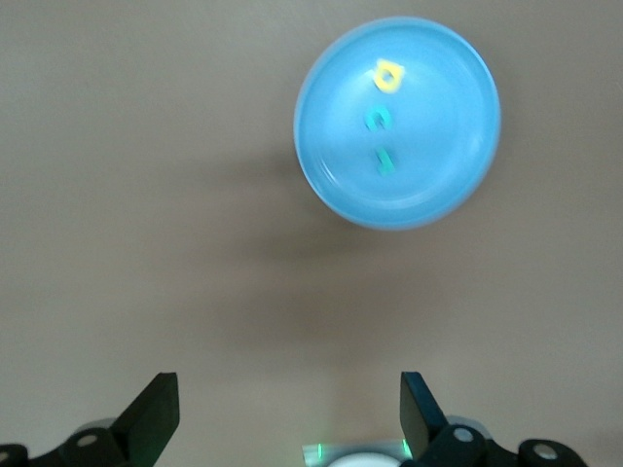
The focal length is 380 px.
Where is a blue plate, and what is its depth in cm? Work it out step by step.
Position in the image: (396, 116)
Opposite edges: (294, 123), (499, 123)
Size in the image = 499 - 294 = 205 px
Real size ≈ 19.7 cm
Distance = focal length * real size / size in the image = 380 * 19.7 / 205 = 36.5 cm
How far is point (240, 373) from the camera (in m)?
0.516
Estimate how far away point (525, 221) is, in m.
0.425
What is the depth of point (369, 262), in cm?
44.7
